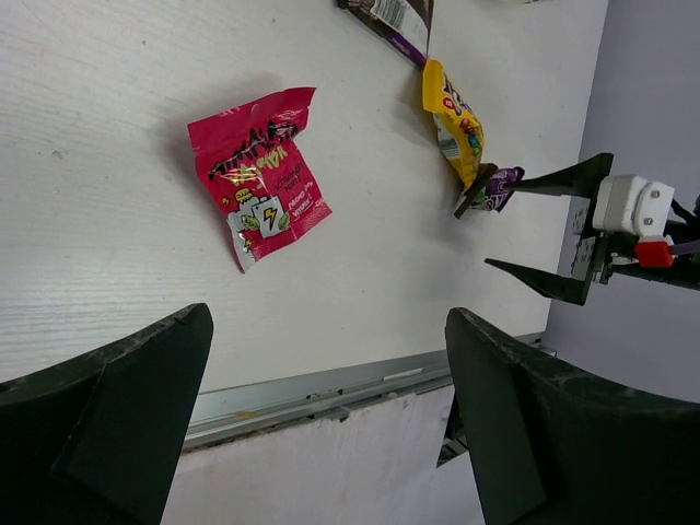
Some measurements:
**Question:** Tell me the distance from the camera to the pink-red packet at (259, 176). Reply in plain English.
**Answer:** Measured from the camera, the pink-red packet at (259, 176) is 10.4 inches away.

**Question:** distance camera the spot at (574, 322)
Reply in plain English.
**Answer:** The spot at (574, 322) appears at a camera distance of 31.2 inches.

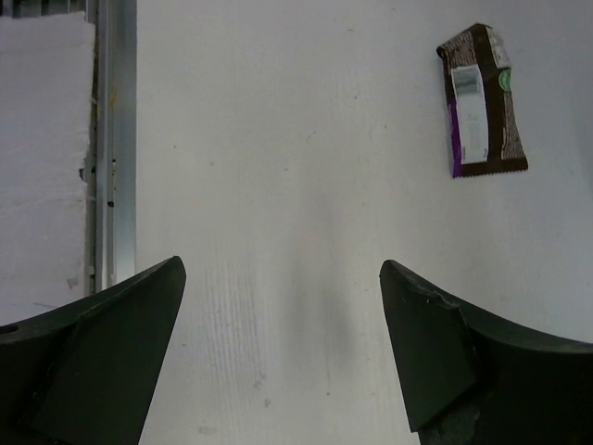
**Question:** Tell me the distance from the camera to the spot at (261, 99). Reply in plain English.
**Answer:** Measured from the camera, the spot at (261, 99) is 12.8 inches away.

**Question:** distance camera the dark brown bar at (482, 102)
Reply in plain English.
**Answer:** The dark brown bar at (482, 102) appears at a camera distance of 11.4 inches.

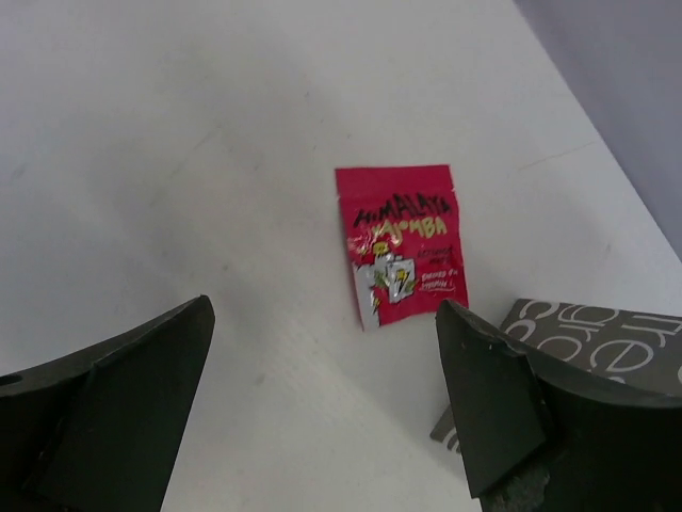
**Question:** Tell me the distance from the camera to the pink-red packet at (403, 243). Reply in plain English.
**Answer:** Measured from the camera, the pink-red packet at (403, 243) is 10.9 inches away.

**Question:** distance camera the spot at (266, 168)
Reply in plain English.
**Answer:** The spot at (266, 168) appears at a camera distance of 10.0 inches.

